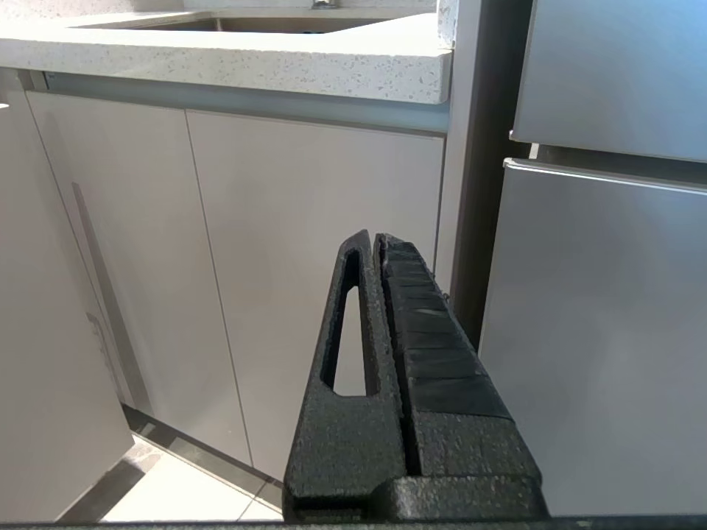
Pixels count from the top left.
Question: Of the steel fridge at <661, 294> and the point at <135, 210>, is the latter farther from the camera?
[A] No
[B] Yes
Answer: [B] Yes

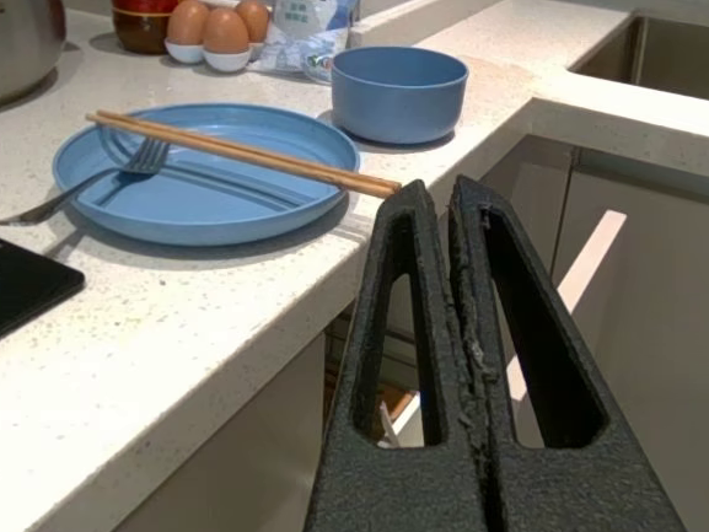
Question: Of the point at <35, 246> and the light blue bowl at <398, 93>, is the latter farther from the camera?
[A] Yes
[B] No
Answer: [A] Yes

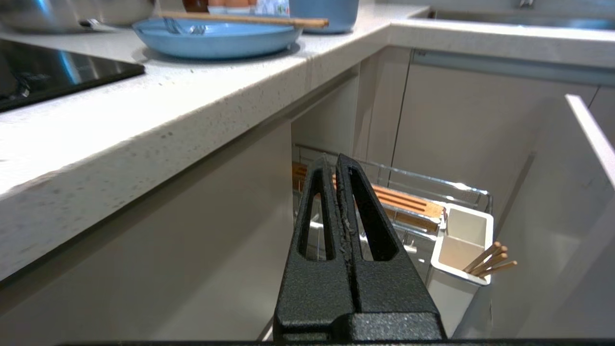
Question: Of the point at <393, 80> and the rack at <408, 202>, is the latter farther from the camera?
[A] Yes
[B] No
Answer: [B] No

